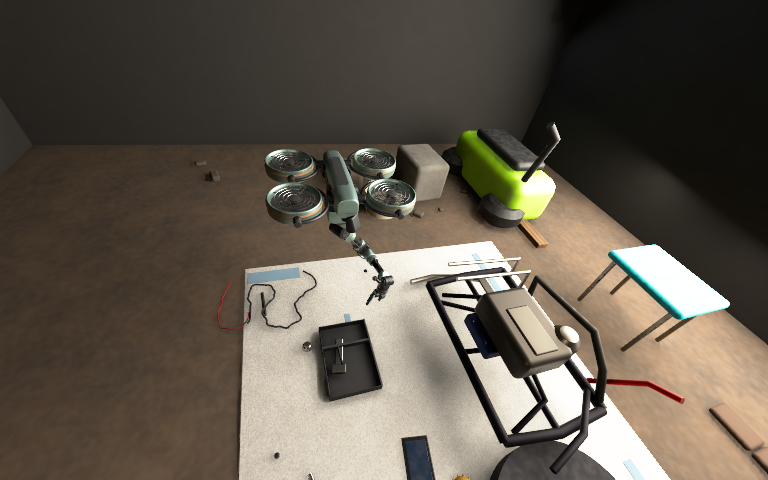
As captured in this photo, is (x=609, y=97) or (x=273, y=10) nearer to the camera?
(x=273, y=10)

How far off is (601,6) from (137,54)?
15.536 ft

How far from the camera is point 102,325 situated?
1.83m

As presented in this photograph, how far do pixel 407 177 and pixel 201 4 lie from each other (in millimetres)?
2327

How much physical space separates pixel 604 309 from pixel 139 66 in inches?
179.45

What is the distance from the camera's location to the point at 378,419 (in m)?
1.66

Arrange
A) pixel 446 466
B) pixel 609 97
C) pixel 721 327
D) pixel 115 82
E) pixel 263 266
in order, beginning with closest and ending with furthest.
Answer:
pixel 446 466 < pixel 263 266 < pixel 721 327 < pixel 115 82 < pixel 609 97

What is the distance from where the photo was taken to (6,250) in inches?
83.06

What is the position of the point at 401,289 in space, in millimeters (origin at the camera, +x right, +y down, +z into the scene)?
(132, 372, 2322)

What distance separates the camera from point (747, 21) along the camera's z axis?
238.2 centimetres

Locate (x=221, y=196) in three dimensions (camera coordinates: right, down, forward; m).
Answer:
(-1.494, -0.400, 2.839)

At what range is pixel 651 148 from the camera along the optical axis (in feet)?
10.09

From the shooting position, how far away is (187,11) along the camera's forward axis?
2663 mm

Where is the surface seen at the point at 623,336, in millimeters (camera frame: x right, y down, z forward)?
(1790, 721, 2307)

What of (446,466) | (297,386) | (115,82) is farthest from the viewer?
(115,82)

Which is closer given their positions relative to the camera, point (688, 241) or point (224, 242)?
point (224, 242)

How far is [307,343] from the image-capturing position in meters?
1.86

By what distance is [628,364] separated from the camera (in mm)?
2137

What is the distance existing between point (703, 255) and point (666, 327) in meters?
0.91

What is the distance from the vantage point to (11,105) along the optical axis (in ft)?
9.06

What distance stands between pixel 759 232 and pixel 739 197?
30.6 centimetres

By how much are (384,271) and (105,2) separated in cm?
315.3

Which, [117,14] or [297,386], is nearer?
[297,386]
